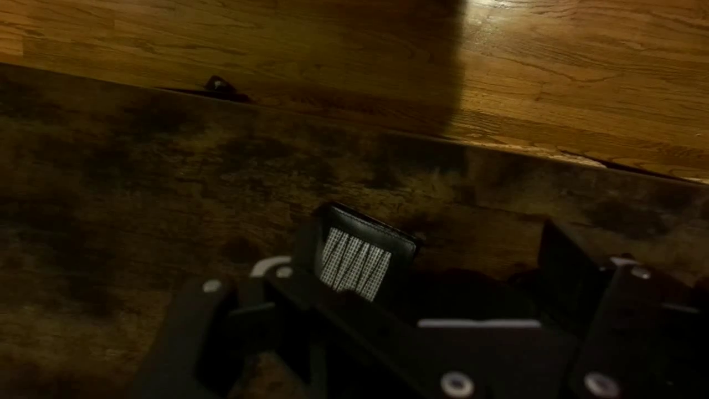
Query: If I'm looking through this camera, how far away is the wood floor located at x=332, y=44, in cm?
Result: About 106.3 cm.
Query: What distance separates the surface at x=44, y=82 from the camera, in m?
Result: I'd estimate 0.346 m.
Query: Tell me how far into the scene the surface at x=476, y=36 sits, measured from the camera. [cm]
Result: Roughly 104.1 cm.
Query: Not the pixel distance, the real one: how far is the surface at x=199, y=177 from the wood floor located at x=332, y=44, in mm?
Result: My estimate is 808 mm.
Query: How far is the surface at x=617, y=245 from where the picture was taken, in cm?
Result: Its depth is about 35.6 cm.
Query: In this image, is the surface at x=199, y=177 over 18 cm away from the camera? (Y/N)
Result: Y
